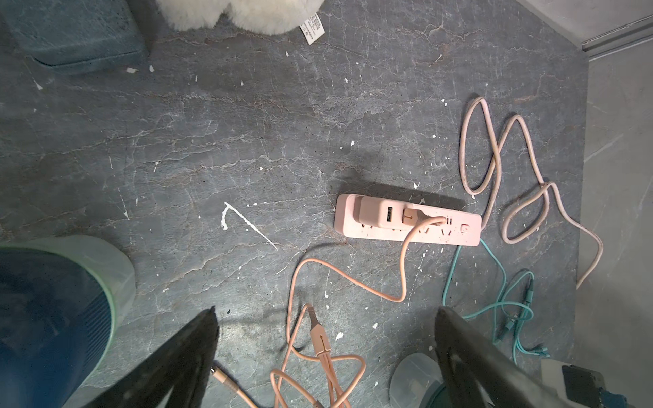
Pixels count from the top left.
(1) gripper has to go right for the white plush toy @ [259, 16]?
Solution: nope
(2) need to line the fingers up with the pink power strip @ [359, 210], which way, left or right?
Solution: right
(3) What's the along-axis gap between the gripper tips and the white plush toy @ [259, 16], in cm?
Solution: 18.9 cm
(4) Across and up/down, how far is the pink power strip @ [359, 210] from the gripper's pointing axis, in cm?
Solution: right by 3.5 cm, down by 3.2 cm
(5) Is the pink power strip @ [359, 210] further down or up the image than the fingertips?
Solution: up
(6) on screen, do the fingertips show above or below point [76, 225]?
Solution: below
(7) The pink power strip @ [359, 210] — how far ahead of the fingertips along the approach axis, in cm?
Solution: 14.3 cm
